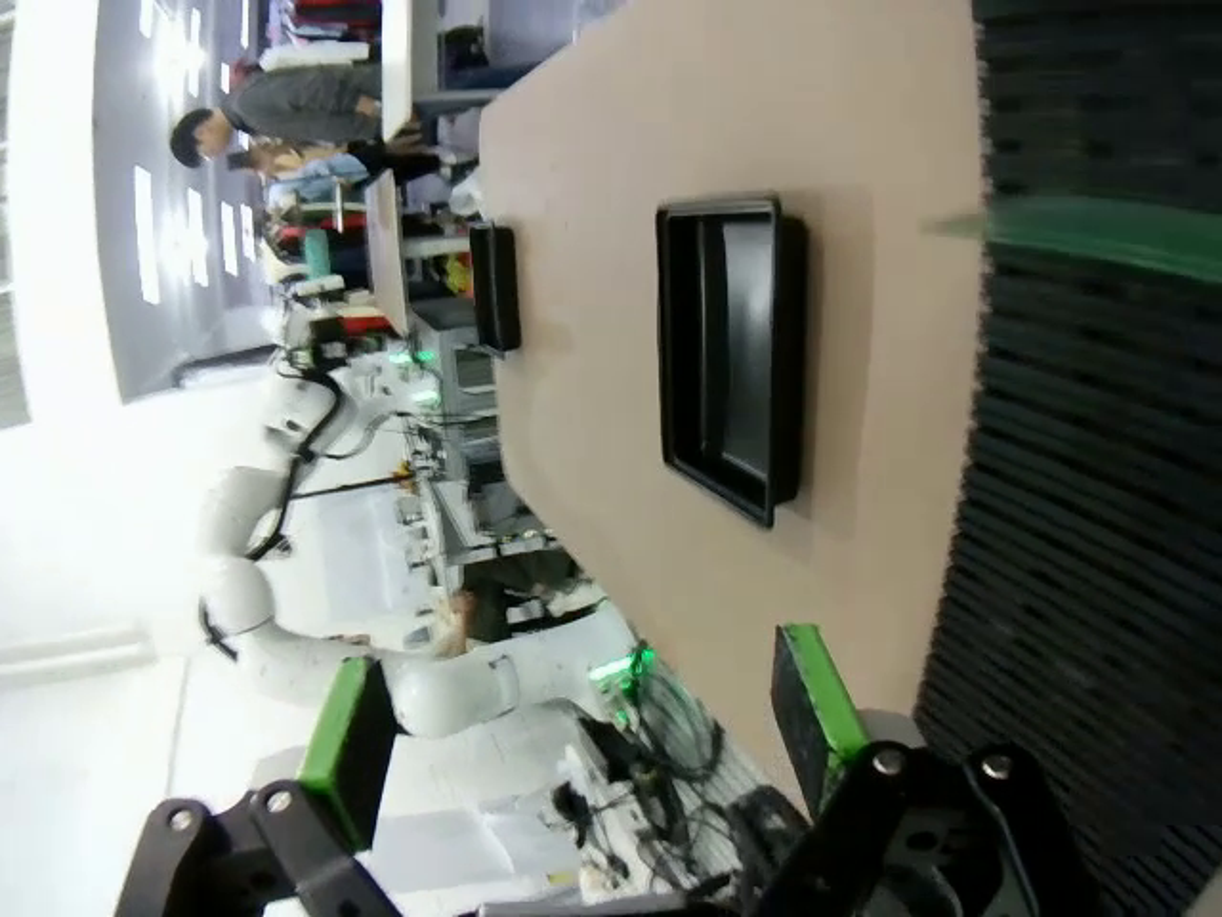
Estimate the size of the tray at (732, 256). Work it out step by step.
True size ~ 19.5 cm
Edge pixels: (730, 200), (739, 511)
Size in the image = sqrt((739 - 730)**2 + (511 - 200)**2) = 311 px
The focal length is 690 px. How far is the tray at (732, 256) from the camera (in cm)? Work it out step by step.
Depth = focal length * true size / size in the image = 690 * 19.5 / 311 = 43.3 cm
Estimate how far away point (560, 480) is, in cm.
86.4
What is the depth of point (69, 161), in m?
2.821
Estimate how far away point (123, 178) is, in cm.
340.8
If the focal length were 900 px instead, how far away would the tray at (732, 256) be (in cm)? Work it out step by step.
Depth = focal length * true size / size in the image = 900 * 19.5 / 311 = 56.4 cm
